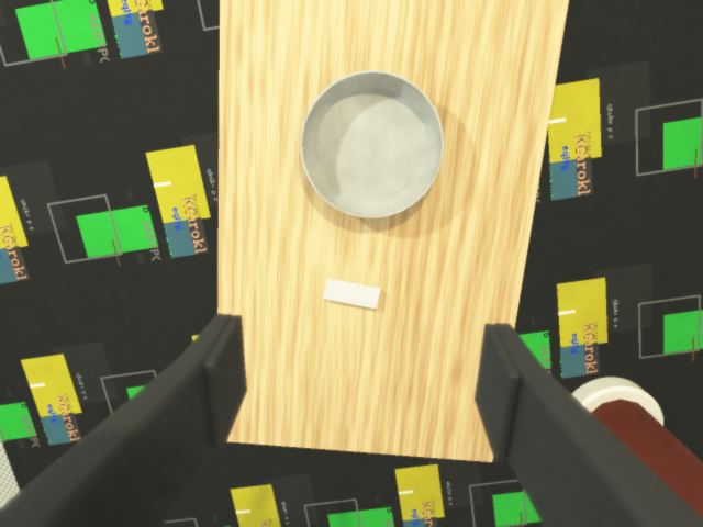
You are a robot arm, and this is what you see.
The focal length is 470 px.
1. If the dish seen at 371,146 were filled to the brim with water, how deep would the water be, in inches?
0.8 inches
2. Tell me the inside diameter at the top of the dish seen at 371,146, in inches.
4.5 inches
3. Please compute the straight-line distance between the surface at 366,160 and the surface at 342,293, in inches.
4.8 inches
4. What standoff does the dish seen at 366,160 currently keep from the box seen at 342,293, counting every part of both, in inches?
2.6 inches
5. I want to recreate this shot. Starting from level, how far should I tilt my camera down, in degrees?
76 degrees
